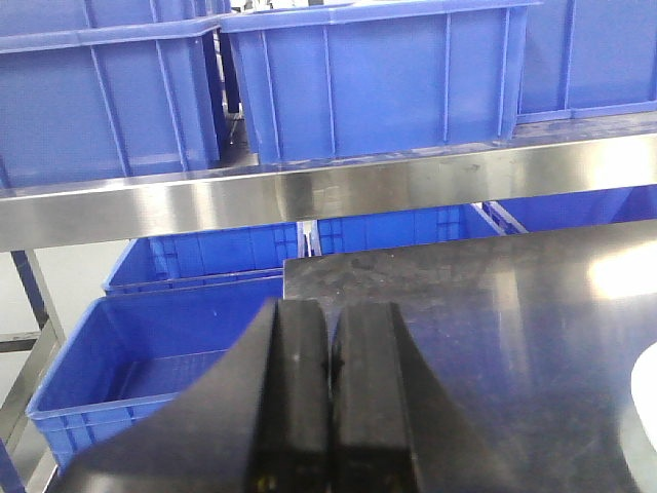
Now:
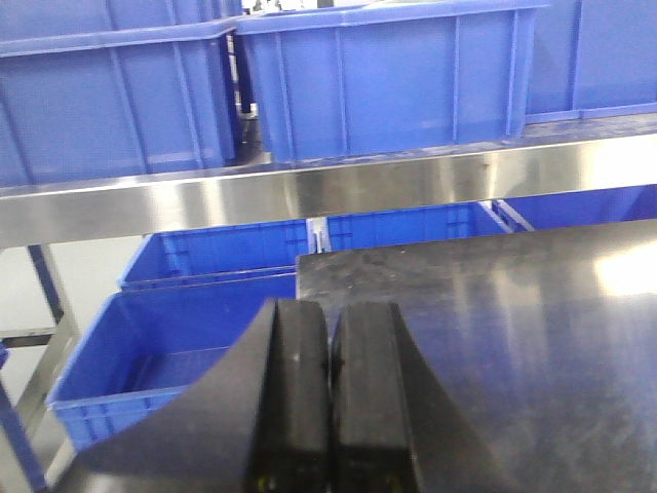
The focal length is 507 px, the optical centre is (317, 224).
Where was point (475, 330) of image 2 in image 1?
[467, 336]
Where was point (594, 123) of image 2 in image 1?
[586, 123]
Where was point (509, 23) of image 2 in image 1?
[501, 21]
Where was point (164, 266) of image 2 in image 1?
[151, 269]
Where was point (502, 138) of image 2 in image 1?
[493, 138]
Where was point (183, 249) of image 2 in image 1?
[170, 251]
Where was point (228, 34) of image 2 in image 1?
[213, 32]
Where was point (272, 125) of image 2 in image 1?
[258, 126]
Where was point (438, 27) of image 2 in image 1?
[429, 25]
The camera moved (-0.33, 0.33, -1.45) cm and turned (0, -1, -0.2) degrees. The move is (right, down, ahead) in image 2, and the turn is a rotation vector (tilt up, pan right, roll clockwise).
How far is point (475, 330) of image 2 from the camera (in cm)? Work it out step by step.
Match in image 1: (467, 336)
Lens distortion: small
Corrected for the turn = (467, 336) rotated by (0, 1, 0.2) degrees = (476, 337)
Disparity in y = 337 − 330 = 7 px, too small to triangulate
Depth by eye ≈ 44.3 cm
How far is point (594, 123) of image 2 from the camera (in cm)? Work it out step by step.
Match in image 1: (586, 123)
Lens distortion: small
Corrected for the turn = (586, 123) rotated by (0, 1, 0.2) degrees = (598, 123)
Disparity in x = 598 − 594 = 4 px, too small to triangulate
Depth by eye ≈ 65.6 cm
